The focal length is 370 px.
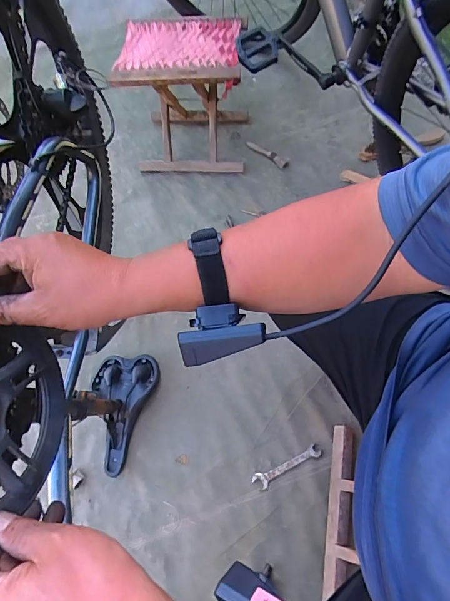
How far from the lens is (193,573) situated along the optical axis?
0.69 metres

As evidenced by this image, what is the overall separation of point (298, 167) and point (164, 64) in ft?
1.45

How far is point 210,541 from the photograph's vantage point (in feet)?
2.32

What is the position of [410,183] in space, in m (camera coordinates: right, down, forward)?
(0.128, -0.081, 0.258)

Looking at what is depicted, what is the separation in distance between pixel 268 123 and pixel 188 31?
0.38 meters

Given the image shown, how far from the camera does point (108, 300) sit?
0.29m

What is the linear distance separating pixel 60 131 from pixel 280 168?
0.74 meters

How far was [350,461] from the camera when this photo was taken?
0.72m

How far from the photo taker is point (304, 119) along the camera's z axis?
1.17 m

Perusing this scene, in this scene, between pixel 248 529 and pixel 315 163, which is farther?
pixel 315 163

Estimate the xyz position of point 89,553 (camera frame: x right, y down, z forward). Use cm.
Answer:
(-9.4, 17.5, 25.9)

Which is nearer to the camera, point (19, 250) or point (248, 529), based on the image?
point (19, 250)

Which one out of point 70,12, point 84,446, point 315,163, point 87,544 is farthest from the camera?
point 70,12

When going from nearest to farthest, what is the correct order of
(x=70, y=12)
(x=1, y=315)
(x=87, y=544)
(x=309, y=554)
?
1. (x=87, y=544)
2. (x=1, y=315)
3. (x=309, y=554)
4. (x=70, y=12)

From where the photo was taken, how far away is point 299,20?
1.09 metres

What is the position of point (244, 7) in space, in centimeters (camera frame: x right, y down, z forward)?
(7.0, -107.7, 137.2)

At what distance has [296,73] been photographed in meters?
1.34

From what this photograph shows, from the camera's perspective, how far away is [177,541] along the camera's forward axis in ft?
2.34

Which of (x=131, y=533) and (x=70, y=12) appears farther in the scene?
(x=70, y=12)

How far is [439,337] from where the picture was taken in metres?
0.40

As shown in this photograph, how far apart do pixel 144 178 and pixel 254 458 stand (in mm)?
842

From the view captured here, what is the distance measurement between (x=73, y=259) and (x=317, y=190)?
35.08 inches

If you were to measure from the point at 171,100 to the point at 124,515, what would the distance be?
100.5 cm
